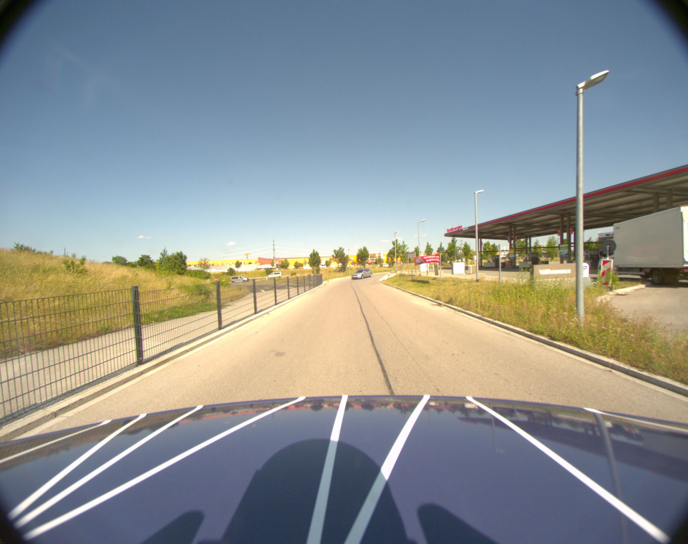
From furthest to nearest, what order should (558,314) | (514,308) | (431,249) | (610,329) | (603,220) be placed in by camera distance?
(431,249) → (603,220) → (514,308) → (558,314) → (610,329)

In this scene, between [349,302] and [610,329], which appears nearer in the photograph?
[610,329]

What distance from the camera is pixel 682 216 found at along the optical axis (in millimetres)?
9117

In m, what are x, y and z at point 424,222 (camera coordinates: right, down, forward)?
(7.10, -4.66, 21.60)

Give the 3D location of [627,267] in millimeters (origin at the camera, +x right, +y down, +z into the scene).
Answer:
(14275, -376, 12226)

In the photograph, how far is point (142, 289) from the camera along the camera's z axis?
15.5 metres

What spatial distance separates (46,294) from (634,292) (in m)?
25.6

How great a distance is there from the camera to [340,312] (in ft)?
32.4

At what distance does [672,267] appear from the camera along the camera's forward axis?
965cm

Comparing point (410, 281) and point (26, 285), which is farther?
point (410, 281)

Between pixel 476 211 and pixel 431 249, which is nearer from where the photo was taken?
pixel 476 211

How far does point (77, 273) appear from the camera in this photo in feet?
51.1

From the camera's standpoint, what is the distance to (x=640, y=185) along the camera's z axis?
15.8m

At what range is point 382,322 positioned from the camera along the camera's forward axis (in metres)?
7.74

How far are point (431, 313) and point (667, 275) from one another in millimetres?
10496

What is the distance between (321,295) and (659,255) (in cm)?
1690

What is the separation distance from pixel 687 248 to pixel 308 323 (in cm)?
1419

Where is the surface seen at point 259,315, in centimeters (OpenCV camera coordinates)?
(-337, 161, 953)

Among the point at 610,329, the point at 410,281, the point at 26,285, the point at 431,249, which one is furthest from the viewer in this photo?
the point at 431,249

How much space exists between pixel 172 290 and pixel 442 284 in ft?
60.9

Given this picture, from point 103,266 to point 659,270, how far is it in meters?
34.9

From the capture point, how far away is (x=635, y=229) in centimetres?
1162

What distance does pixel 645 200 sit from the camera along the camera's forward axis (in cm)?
1941
